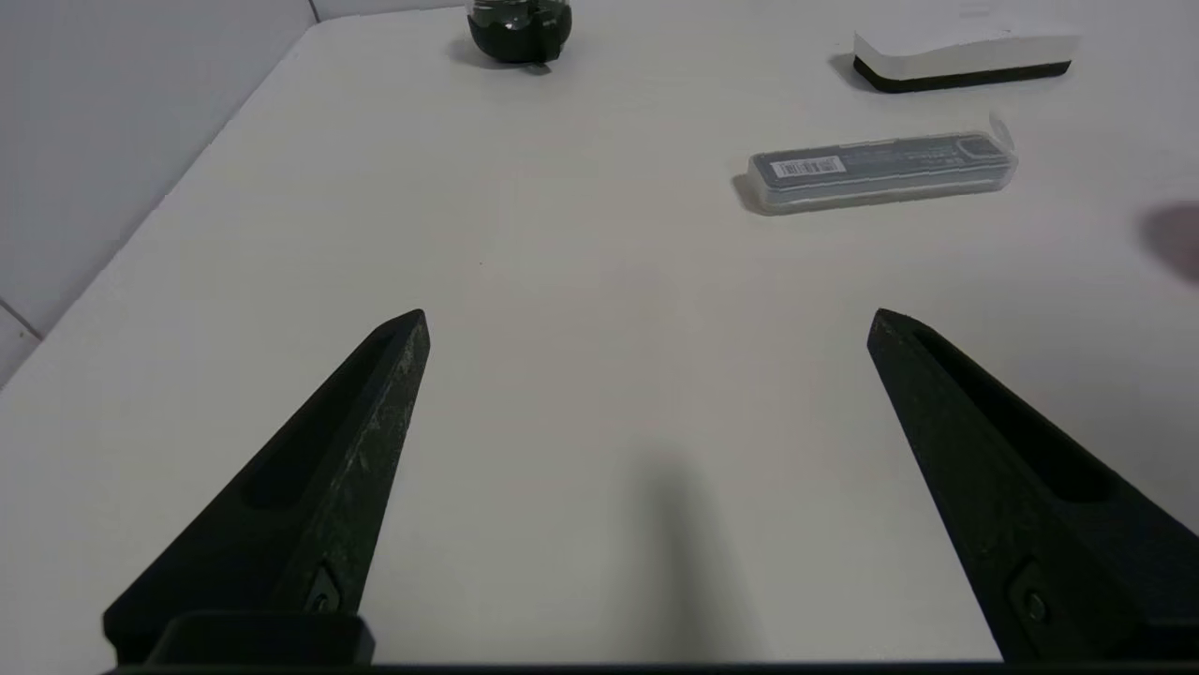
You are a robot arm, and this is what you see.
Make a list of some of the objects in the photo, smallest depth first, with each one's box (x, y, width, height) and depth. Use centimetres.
- clear plastic case: [747, 131, 270, 83]; 28.7 cm
- white whiteboard eraser: [854, 2, 227, 91]; 35.3 cm

